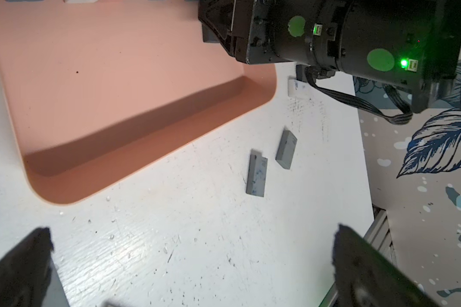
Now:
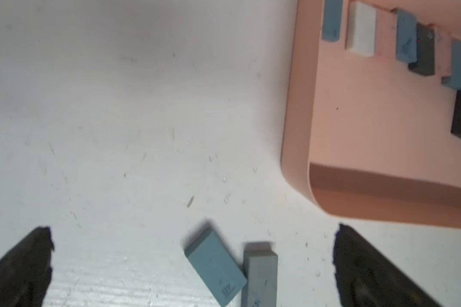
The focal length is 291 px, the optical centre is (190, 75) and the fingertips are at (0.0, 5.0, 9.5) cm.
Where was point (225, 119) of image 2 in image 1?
out of view
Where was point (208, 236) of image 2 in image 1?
out of view
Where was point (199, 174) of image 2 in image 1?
out of view
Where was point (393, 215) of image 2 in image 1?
[175, 143]
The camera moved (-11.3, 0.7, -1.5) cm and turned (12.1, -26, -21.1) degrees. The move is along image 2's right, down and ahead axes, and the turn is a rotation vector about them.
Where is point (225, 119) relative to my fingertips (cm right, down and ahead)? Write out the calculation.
In image 1: out of view, so can't triangulate
Depth by eye ≈ 22.7 cm
Right of the camera ≈ 2.8 cm
Down from the camera ≈ 3.2 cm
Offset = (right, down, depth) − fingertips = (2.8, 3.2, 22.7) − (0.0, 5.0, 9.5) = (2.8, -1.8, 13.2) cm
Is that point where the fingertips would close? no
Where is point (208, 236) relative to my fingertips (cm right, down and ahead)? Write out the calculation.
In image 1: out of view, so can't triangulate
Depth by eye ≈ 20.4 cm
Right of the camera ≈ 1.2 cm
Down from the camera ≈ 10.5 cm
Offset = (right, down, depth) − fingertips = (1.2, 10.5, 20.4) − (0.0, 5.0, 9.5) = (1.2, 5.5, 10.9) cm
Is that point where the fingertips would close? no
